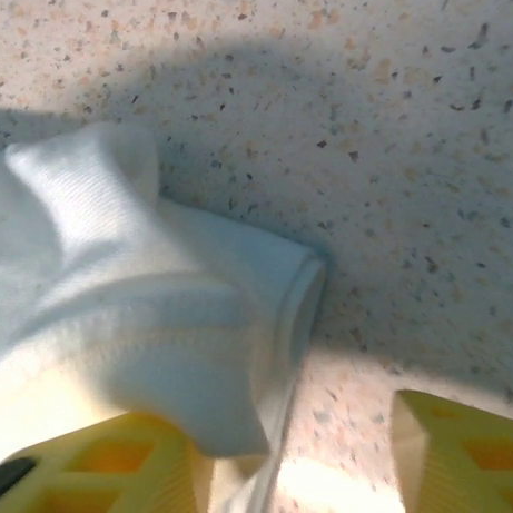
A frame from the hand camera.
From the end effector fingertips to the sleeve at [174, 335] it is 3cm.
